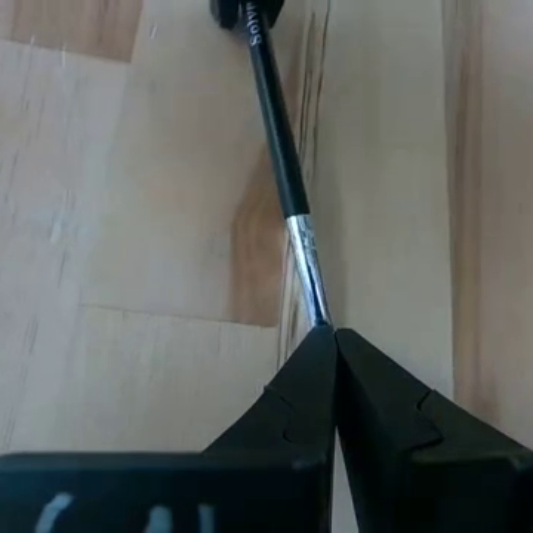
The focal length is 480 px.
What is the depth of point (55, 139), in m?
0.105
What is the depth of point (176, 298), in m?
0.102
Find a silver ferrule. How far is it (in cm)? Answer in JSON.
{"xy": [296, 222], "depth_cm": 10.6}
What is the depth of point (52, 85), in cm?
10.8
